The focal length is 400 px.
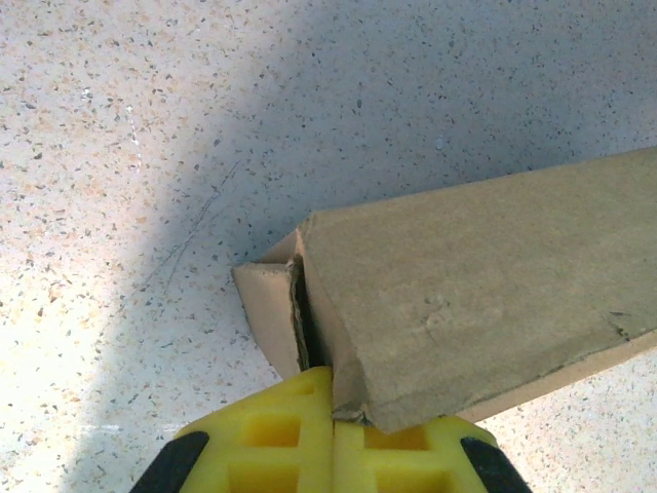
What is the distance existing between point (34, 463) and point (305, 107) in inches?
9.88

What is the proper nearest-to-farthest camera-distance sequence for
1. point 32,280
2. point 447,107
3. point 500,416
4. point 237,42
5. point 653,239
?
point 653,239 → point 32,280 → point 237,42 → point 447,107 → point 500,416

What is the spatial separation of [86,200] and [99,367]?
9.2 cm

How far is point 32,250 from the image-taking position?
0.682ft

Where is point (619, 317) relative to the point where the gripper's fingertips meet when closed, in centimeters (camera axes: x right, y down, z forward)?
(6.8, -1.7, 0.1)

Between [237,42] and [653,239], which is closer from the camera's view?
[653,239]

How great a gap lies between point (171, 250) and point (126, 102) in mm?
85

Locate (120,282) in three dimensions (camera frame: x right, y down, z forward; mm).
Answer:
(-116, 21, 221)

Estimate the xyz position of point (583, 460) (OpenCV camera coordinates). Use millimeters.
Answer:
(215, 181, 333)

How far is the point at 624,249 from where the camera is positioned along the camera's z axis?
11.7 cm

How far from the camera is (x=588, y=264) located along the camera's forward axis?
10.9cm

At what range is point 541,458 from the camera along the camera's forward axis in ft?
1.046

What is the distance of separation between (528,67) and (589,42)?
0.219 feet

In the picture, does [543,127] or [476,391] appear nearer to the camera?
[476,391]

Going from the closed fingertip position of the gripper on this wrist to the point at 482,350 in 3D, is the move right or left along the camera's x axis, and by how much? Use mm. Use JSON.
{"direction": "right", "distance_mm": 30}

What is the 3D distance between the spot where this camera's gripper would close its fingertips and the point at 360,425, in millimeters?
25

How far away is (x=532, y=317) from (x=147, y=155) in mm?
210

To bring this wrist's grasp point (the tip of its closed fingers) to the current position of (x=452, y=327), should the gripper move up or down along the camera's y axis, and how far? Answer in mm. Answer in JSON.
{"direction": "up", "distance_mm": 17}

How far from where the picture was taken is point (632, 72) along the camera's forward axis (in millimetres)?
333

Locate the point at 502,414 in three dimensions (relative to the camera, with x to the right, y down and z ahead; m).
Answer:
(0.134, 0.130, 0.305)

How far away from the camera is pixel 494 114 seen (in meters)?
0.292

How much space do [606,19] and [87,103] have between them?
1.268 feet

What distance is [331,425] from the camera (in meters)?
0.066

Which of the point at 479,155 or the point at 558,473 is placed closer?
the point at 479,155

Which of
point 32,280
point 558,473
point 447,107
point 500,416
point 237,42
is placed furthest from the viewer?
point 558,473

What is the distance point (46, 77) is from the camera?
0.207 meters

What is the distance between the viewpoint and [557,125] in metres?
0.311
